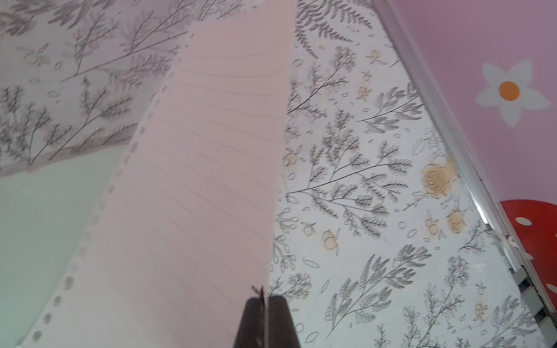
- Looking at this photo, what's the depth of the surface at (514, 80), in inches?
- It's 9.7in away.
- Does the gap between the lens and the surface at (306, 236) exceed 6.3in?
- Yes.
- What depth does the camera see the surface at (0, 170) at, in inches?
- It's roughly 7.7in from the lens.
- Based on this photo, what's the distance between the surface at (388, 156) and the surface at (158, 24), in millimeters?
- ~253mm
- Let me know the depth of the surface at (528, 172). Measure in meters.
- 0.270m or so.
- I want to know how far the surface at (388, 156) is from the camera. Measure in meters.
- The depth is 0.319m.
